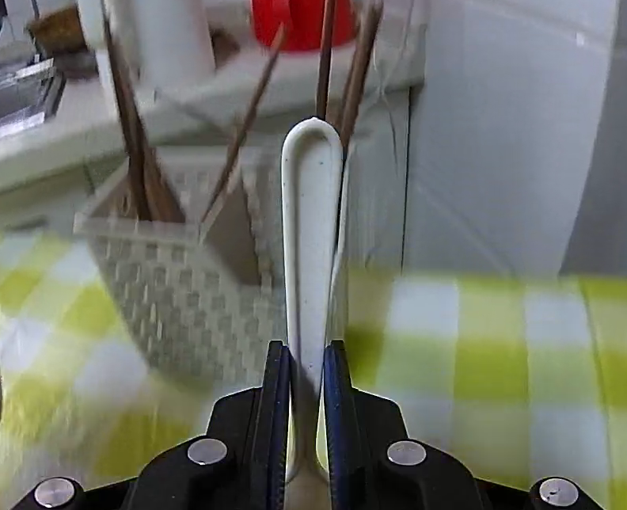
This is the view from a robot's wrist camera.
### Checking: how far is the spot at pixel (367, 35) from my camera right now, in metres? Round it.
0.25

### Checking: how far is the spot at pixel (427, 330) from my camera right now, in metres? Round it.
0.37

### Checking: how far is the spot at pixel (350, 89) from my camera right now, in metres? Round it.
0.26

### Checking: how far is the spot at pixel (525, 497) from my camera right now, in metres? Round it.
0.07

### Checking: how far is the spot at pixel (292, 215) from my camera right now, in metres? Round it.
0.11

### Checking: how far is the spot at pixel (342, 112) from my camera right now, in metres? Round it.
0.27

